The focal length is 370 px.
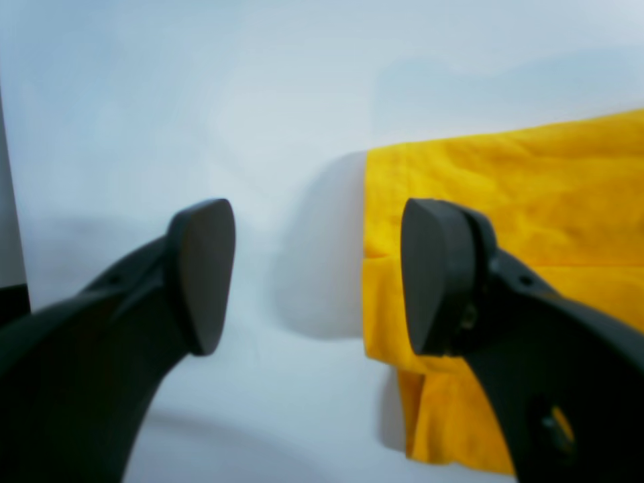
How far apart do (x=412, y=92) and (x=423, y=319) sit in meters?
0.136

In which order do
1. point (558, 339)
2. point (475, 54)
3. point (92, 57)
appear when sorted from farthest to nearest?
point (92, 57), point (475, 54), point (558, 339)

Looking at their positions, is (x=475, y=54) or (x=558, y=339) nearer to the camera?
(x=558, y=339)

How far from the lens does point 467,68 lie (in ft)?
0.576

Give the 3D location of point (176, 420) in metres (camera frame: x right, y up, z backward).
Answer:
(-0.099, -0.122, -0.247)

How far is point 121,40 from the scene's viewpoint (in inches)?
9.38

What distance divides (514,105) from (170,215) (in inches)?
8.07

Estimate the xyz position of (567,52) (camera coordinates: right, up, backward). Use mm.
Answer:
(111, 85, -162)

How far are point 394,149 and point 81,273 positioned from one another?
0.237 m

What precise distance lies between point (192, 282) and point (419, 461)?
176 millimetres

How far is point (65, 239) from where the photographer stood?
26.5 cm

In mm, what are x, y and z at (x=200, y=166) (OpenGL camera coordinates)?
(-75, 46, -226)

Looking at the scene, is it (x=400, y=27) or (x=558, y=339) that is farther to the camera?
(x=400, y=27)

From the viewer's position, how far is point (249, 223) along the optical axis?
218mm

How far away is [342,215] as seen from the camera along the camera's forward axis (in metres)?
0.200

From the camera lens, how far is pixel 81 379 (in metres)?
0.063

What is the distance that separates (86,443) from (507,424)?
0.083 m

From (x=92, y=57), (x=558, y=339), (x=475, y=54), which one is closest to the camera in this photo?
(x=558, y=339)

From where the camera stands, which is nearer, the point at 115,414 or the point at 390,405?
the point at 115,414

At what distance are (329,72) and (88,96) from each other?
17.2 cm

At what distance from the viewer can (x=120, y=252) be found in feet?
0.830

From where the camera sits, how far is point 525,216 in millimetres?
158

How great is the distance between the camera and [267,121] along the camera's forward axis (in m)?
0.209
